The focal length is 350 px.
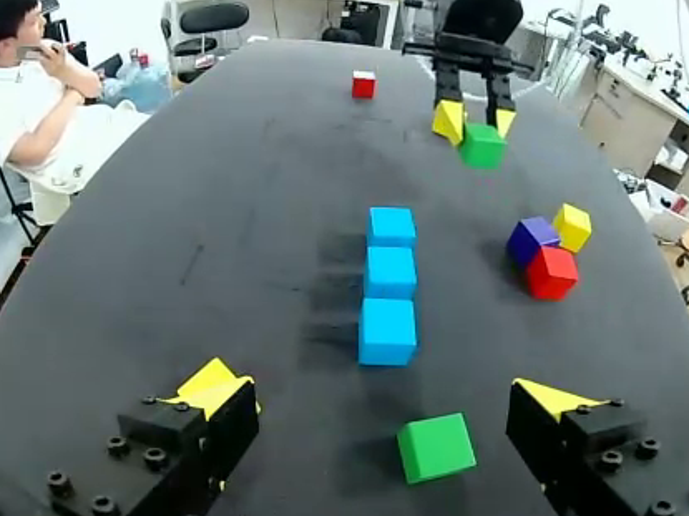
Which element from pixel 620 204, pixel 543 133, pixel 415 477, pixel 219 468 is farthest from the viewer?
pixel 543 133

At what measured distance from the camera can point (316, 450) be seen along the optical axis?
0.171 meters

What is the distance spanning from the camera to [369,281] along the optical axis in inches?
8.54

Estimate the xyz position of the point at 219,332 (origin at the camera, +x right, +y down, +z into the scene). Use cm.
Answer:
(-8.2, 4.8, 21.5)

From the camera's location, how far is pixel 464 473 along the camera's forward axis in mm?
162

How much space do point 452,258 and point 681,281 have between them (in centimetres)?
212.8

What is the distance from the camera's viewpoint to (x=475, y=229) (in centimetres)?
29.4

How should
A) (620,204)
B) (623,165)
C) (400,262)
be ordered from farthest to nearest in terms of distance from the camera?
(623,165), (620,204), (400,262)

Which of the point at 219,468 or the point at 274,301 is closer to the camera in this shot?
the point at 219,468

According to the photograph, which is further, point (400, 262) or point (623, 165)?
point (623, 165)

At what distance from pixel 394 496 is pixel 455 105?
29.8cm

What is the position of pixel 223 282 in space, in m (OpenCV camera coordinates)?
(-0.087, 0.018, 0.240)

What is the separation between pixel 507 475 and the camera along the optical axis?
6.29 inches

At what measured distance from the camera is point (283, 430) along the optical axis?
6.97 inches

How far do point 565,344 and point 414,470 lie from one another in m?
0.157

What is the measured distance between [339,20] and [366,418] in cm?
277.7

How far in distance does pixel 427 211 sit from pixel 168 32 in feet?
8.043

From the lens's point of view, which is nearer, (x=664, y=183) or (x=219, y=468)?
(x=219, y=468)

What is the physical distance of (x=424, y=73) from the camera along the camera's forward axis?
565mm

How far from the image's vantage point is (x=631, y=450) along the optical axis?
0.158 feet

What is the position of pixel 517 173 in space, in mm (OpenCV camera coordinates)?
(201, -101, 367)

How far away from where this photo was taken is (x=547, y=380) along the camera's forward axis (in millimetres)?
201

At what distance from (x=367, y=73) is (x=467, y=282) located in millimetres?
349
